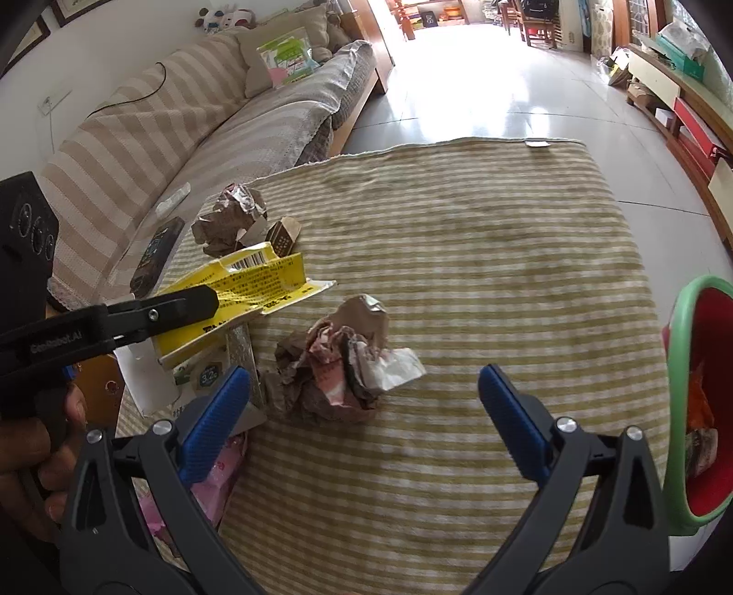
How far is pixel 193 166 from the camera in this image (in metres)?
0.78

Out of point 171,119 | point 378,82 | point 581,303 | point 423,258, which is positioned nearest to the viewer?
point 581,303

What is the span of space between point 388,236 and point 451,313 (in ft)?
0.28

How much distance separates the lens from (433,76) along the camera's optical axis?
1422mm

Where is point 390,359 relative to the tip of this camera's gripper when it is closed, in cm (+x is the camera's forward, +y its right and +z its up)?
(0.2, 1.1, 0.2)

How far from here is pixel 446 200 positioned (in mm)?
224

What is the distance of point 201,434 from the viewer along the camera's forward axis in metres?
0.07

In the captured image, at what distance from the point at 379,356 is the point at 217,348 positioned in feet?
0.32

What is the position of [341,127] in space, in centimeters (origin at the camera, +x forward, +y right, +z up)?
(91.2, -8.2, 58.5)

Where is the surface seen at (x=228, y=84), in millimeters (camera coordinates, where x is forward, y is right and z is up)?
(959, -642, 956)

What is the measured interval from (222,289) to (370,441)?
0.12 meters

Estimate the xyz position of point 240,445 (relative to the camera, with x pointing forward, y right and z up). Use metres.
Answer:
(0.159, -0.086, -0.109)

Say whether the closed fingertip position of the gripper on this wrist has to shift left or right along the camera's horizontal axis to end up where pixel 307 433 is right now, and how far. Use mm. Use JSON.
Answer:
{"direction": "left", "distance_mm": 38}

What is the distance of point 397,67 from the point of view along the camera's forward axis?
5.622ft

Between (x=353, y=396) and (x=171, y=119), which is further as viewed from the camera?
(x=171, y=119)

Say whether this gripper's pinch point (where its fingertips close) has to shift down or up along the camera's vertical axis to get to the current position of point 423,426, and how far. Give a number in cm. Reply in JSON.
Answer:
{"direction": "down", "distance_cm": 4.4}

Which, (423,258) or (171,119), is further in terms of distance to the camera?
(171,119)

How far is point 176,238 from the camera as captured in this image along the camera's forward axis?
50.2 centimetres

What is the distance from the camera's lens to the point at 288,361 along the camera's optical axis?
15.2cm

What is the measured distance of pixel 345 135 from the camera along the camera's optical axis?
3.188ft

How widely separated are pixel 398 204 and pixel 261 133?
0.61 metres

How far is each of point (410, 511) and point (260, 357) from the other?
0.15 m

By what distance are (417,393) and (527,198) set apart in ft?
0.57

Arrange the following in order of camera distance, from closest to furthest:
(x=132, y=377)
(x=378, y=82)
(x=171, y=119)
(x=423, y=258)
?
(x=132, y=377) → (x=423, y=258) → (x=171, y=119) → (x=378, y=82)

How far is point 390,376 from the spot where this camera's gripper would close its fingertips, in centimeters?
1.3

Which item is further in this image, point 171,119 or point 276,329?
point 171,119

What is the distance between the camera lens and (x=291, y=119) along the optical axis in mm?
654
